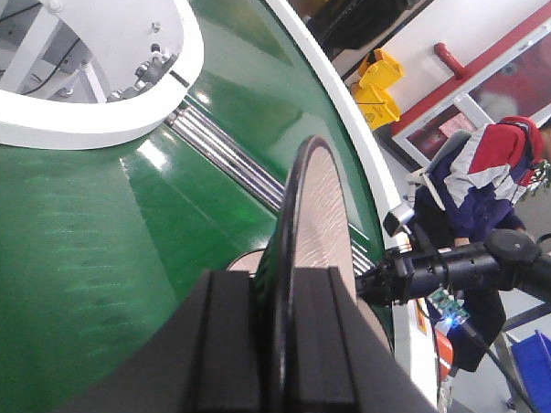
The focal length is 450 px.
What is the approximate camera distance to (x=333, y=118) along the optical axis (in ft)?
3.74

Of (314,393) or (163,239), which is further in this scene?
(163,239)

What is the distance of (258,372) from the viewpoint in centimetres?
8.1

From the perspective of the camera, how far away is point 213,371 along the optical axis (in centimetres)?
7.9

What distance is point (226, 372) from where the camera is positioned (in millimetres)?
79

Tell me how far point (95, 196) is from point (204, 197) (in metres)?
0.16

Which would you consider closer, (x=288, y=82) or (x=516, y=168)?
(x=288, y=82)

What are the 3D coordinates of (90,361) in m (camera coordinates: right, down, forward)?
(-0.156, 0.131, 0.388)

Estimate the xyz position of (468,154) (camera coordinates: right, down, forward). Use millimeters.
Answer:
(794, -214, 1869)

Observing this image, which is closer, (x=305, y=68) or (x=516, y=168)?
(x=305, y=68)

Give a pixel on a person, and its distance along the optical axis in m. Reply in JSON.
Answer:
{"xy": [498, 180], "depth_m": 1.854}

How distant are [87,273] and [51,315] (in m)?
0.05

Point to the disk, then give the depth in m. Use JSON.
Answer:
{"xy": [315, 208], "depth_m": 0.203}

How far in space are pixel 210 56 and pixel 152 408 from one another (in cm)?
86.2

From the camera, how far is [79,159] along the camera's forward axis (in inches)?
19.25

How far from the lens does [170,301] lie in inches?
18.85

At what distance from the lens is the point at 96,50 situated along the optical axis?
2.862 ft

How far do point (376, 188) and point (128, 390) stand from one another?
39.06 inches

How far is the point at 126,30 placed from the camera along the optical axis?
2.706 feet
